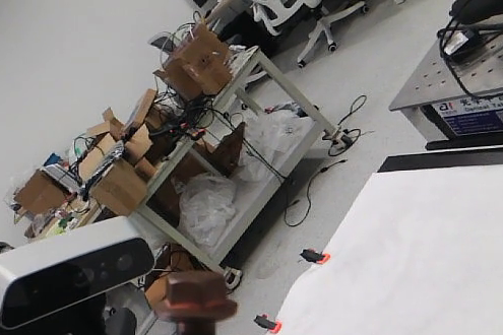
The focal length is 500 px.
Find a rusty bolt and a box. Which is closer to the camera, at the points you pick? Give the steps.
Rusty bolt: pixel (197, 294), depth: about 10.6 cm
Box: pixel (41, 195), depth: about 321.4 cm
Comparison: 10.6 < 321.4
Closer: rusty bolt
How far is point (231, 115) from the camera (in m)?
3.136
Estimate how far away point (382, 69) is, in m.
2.745
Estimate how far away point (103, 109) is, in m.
3.899
